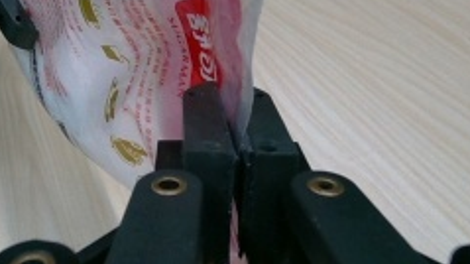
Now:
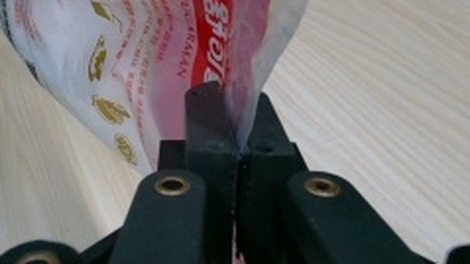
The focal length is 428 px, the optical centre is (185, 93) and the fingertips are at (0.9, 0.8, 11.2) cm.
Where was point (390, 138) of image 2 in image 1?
[416, 159]
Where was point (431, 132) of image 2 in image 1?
[461, 154]
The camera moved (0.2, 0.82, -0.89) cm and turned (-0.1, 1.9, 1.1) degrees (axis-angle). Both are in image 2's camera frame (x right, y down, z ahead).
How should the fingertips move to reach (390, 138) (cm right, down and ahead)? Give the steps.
Match in image 1: (416, 159)
Lens distortion: small, but the parallax is too slight for a reliable depth
Depth by eye ≈ 29.6 cm
Right of the camera ≈ 14.3 cm
Down from the camera ≈ 3.2 cm
From the fingertips = (right, down, depth) - fingertips = (14.3, 3.2, 29.6) - (0.9, 0.8, 11.2) = (13.4, 2.4, 18.4) cm
Would closing now pinch that exact spot? no
